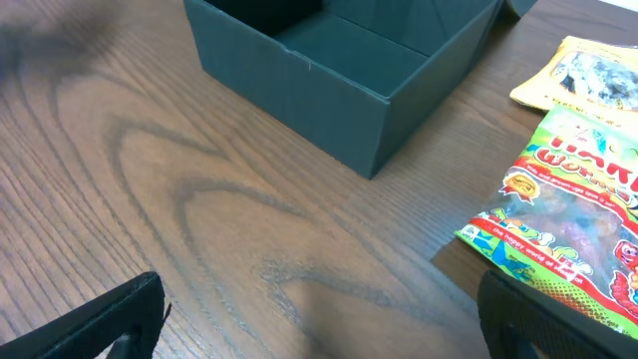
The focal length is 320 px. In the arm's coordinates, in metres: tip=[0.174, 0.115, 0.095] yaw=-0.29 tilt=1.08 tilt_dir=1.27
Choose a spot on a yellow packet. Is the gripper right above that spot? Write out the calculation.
Yellow packet: pixel (585, 81)
Where the gripper would land: (312, 358)
Offset right in the picture ~ 0.248 m
Offset up in the picture ~ 0.222 m
Picture right, in the arm's axes = (cos(yaw), sin(yaw)) = (cos(-0.29), sin(-0.29)) = (0.958, -0.286)
Picture up, in the arm's axes = (-sin(yaw), cos(yaw)) = (0.286, 0.958)
Move = offset right * picture right + offset up * picture up = 0.248 * (0.958, -0.286) + 0.222 * (0.286, 0.958) = (0.301, 0.142) m
New position = tip + move = (0.174, 0.115) + (0.301, 0.142) = (0.475, 0.257) m
Length of the move = sqrt(0.301**2 + 0.142**2) = 0.333 m
Lined up (within 0.02 m)? 0.333 >= 0.02, so no
